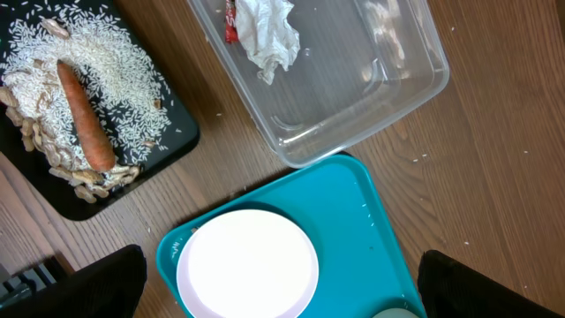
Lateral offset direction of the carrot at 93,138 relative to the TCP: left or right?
left
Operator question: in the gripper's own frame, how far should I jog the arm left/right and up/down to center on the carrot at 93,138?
left by 212 millimeters, then down by 46 millimeters
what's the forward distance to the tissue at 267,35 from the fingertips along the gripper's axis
approximately 254 millimeters
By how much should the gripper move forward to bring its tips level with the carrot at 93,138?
approximately 225 millimeters
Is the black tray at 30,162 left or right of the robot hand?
left
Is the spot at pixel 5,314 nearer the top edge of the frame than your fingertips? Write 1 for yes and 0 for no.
0
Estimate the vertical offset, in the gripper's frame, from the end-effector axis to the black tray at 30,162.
down by 69 millimeters
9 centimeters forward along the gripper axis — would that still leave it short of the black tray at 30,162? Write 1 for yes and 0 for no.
1
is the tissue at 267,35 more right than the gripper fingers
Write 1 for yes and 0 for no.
0
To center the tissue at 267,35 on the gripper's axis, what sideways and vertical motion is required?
left by 16 millimeters, then up by 57 millimeters
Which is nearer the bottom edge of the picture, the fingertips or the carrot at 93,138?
the fingertips
